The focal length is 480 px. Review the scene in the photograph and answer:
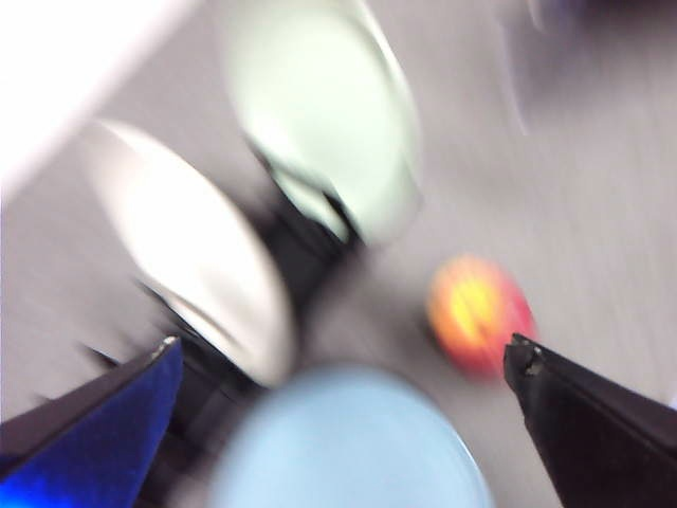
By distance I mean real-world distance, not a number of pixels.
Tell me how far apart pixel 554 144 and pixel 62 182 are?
2.023 ft

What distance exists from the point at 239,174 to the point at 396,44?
0.240 meters

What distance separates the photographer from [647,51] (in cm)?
46.7

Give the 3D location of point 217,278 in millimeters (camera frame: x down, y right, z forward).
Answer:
(21, -113, 421)

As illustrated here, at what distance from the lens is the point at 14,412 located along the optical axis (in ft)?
1.656

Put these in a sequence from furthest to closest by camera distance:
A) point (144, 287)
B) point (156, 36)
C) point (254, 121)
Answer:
point (156, 36) > point (144, 287) > point (254, 121)

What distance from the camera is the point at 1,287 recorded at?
0.602 metres

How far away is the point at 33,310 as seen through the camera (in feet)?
1.853

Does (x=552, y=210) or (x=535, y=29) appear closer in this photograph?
(x=552, y=210)

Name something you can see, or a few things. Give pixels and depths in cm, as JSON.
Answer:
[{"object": "blue plate", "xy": [349, 446], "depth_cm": 37.9}, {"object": "apple", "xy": [478, 313], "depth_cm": 33.5}]

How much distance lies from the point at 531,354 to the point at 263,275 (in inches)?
9.02

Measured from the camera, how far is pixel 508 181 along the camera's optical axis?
1.469 feet

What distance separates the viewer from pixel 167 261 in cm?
43.6

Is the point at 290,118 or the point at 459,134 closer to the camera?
the point at 290,118

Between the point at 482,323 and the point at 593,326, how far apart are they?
10.1cm

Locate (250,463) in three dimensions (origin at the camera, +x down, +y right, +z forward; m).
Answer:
(0.039, -0.018, 0.091)

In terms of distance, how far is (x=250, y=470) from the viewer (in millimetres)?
91

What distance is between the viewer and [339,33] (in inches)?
14.78
